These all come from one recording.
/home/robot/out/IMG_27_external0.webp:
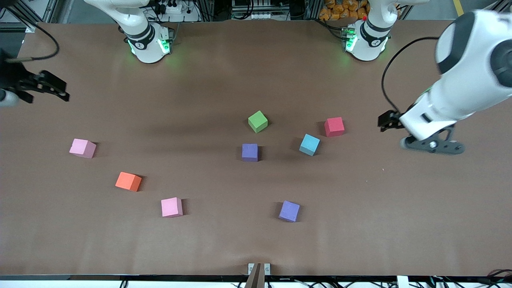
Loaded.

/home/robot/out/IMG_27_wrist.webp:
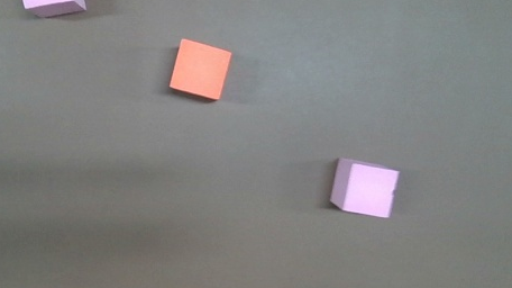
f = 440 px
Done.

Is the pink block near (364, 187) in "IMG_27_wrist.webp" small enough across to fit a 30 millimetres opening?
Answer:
No.
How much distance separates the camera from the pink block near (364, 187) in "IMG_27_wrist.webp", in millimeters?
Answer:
I'd estimate 545 millimetres.
